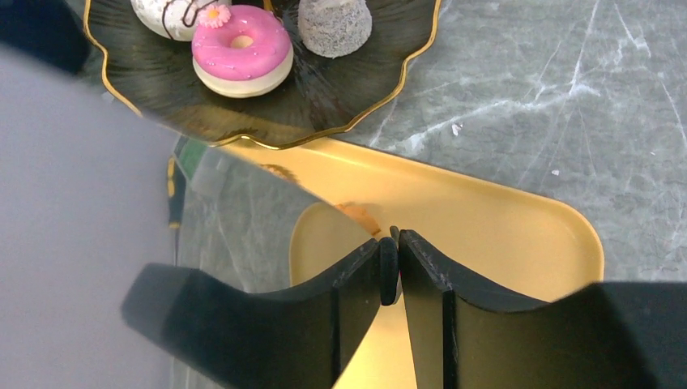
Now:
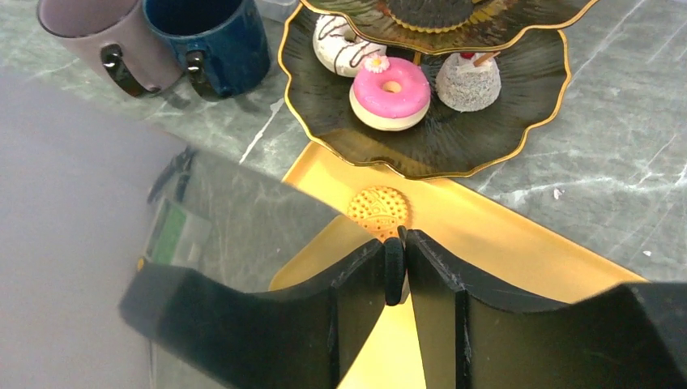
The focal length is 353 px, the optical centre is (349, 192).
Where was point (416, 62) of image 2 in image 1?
[267, 8]
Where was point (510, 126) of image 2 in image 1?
[389, 63]
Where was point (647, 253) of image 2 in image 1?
[555, 172]
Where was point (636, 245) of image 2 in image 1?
[543, 166]
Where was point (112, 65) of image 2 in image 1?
out of view
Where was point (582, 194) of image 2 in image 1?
[482, 124]
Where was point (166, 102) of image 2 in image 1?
out of view
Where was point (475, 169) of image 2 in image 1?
[355, 120]
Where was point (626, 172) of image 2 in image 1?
[521, 90]
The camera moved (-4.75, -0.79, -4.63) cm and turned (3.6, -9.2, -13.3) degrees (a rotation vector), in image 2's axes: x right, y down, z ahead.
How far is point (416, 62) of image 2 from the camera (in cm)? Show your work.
In image 1: (267, 8)
Lens distortion: small
Corrected for the turn = (267, 8) rotated by (-3.6, 9.2, 13.3) degrees = (366, 31)
Disparity in x = 366 - 416 = -50 px
Pixels from centre = 366 - 349 = 17 px
Depth = (focal length * move right - pixels from centre * move ahead) / disparity = (353 * (-4.75) - 17 * (-4.63)) / (-50) = (-1676.75 - (-78.71)) / (-50) = -1598.04 / (-50) = 32.0 cm
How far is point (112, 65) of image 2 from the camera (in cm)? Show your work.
In image 1: out of view, so can't triangulate
Depth by eye ~ 27.7 cm
